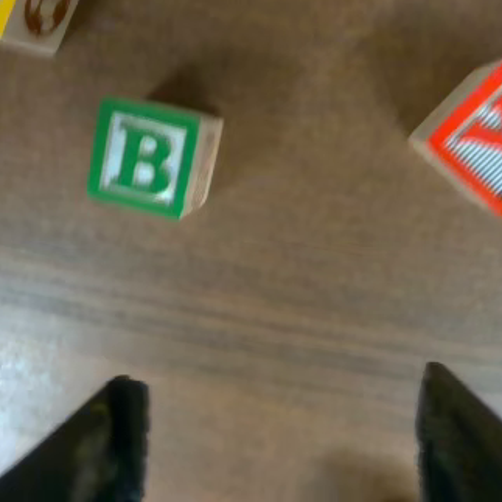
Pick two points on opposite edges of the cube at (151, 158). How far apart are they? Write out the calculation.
Actual span ≈ 3.0 cm
Endpoints: (141, 209), (163, 106)
Span in the image = sqrt((163 - 141)^2 + (209 - 106)^2) = 105 px
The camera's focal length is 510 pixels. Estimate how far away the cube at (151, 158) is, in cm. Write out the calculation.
Depth = focal length * actual span / span in the image = 510 * 3.0 / 105 = 14.6 cm
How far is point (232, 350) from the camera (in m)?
0.186
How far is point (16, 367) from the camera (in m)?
0.201
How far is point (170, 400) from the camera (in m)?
0.194
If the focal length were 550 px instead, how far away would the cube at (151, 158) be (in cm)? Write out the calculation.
Depth = focal length * actual span / span in the image = 550 * 3.0 / 105 = 15.7 cm
